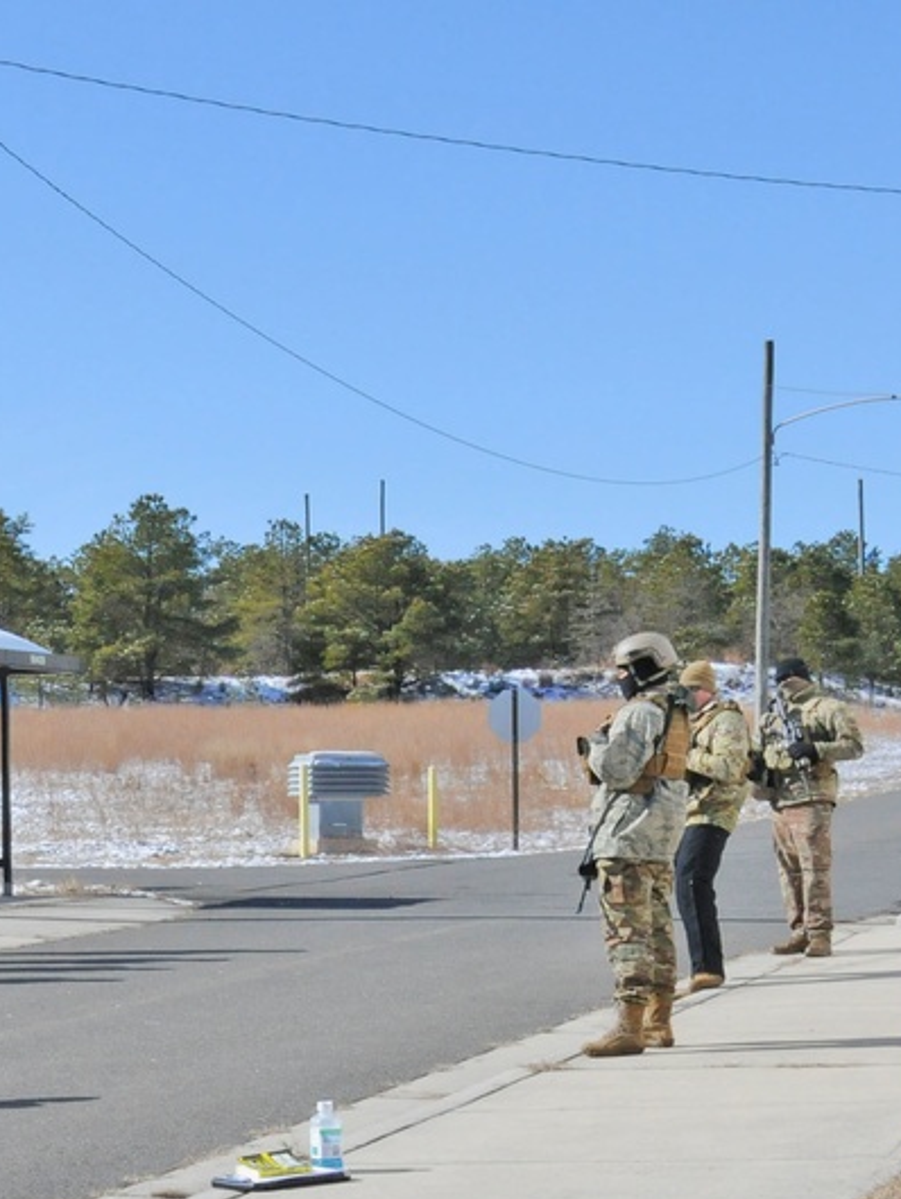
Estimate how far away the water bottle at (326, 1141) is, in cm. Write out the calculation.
Endpoints: (323, 1099), (327, 1172)
True size ≈ 24.7 cm
Size in pixels = sqrt((327 - 323)^2 + (1172 - 1099)^2) = 73 px
Focal length ≈ 2360 px
Depth = focal length * true size / size in pixels = 2360 * 24.7 / 73 = 798.5 cm
